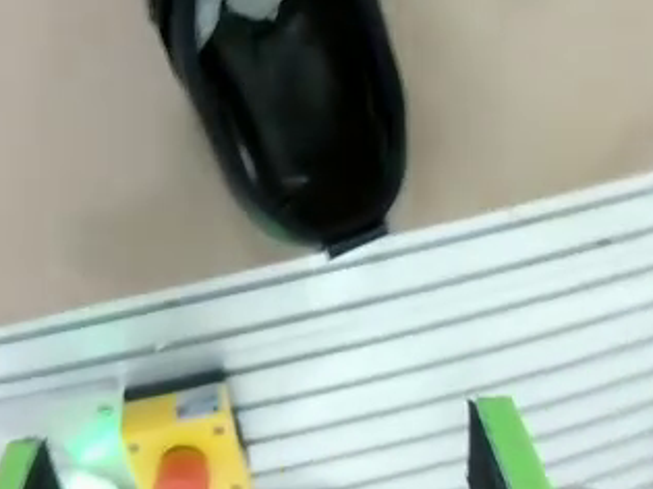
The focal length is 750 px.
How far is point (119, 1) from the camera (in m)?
0.314
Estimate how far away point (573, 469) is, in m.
0.561
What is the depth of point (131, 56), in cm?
32.2
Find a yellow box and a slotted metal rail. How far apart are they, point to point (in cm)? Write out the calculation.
Yellow box: at (179, 440), depth: about 47.3 cm
Slotted metal rail: at (577, 318), depth: about 51.8 cm
Gap in the image plane: about 29.6 cm
Depth gap = 51.8 - 47.3 = 4.5 cm
Total distance = sqrt(gap in the image plane^2 + depth gap^2) = sqrt(29.6^2 + 4.5^2) = 29.9 cm
